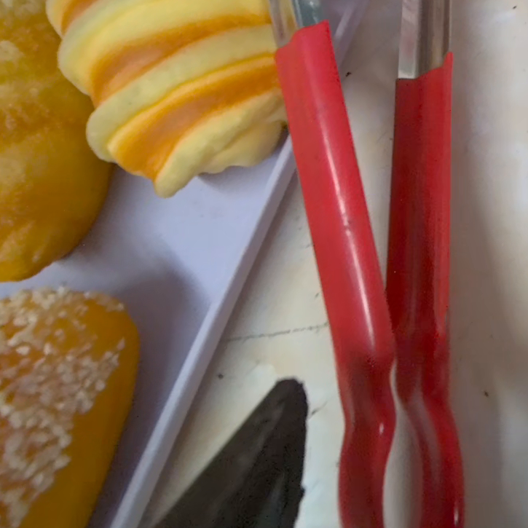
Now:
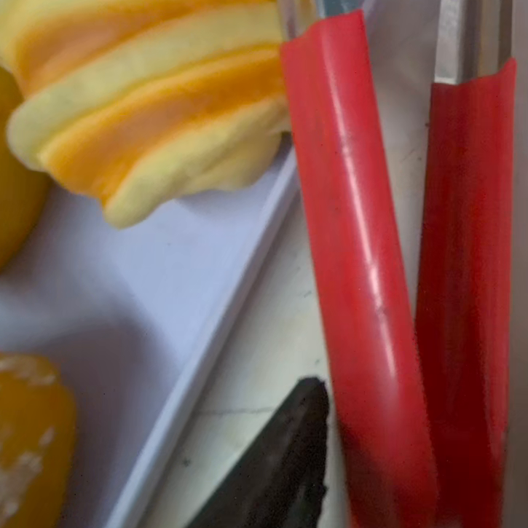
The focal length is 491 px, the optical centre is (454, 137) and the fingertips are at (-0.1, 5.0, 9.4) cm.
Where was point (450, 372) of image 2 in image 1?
[410, 289]
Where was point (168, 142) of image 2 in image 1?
[199, 126]
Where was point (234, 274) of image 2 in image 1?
[249, 231]
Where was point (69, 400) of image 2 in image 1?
[134, 327]
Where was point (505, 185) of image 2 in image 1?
[449, 146]
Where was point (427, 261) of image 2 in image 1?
[395, 216]
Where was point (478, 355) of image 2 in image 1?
[430, 271]
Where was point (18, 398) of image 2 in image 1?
[100, 317]
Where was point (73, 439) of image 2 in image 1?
[137, 352]
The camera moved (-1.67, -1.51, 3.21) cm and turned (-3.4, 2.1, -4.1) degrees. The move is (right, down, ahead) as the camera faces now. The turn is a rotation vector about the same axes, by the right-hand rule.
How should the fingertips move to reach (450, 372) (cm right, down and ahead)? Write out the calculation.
Same point in image 1: (410, 289)
Lens distortion: small
Without the rotation = (410, 289) rotated by (3.4, -2.1, 4.1) degrees = (383, 254)
Parallax in y = 254 − 372 = -118 px
Pixels from centre = 254 − 137 = 117 px
Depth = (focal length × move down − pixels from centre × move ahead) / parallax = (491 × (-1.51) − 117 × 3.21) / (-118) = (-741.41 − 375.57) / (-118) = -1116.98 / (-118) = 9.5 cm
Right of the camera ≈ -0.1 cm
Down from the camera ≈ 4.3 cm
Offset = (right, down, depth) − fingertips = (-0.1, 4.3, 9.5) − (-0.1, 5.0, 9.4) = (0.0, -0.7, 0.1) cm
If I closed now, would that point be between the fingertips? yes
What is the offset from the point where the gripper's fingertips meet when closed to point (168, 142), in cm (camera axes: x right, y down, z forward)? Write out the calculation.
Same point in image 1: (199, 126)
Lens distortion: small
Without the rotation = (199, 126) rotated by (3.4, -2.1, 4.1) degrees = (177, 77)
Parallax in y = 77 − 142 = -65 px
Pixels from centre = 77 − 137 = -60 px
Depth = (focal length × move down − pixels from centre × move ahead) / parallax = (491 × (-1.51) − (-60) × 3.21) / (-65) = (-741.41 − (-192.6)) / (-65) = -548.81 / (-65) = 8.4 cm
Right of the camera = (x − centre x) × depth / focal length = (168 − 454) × 8.4 / 491 = -4.9 cm
Down from the camera = (y − centre y) × depth / focal length = (142 − 137) × 8.4 / 491 = 0.1 cm
Offset = (right, down, depth) − fingertips = (-4.9, 0.1, 8.4) − (-0.1, 5.0, 9.4) = (-4.8, -4.9, -1.0) cm
If I closed now, would that point be between the fingertips? no
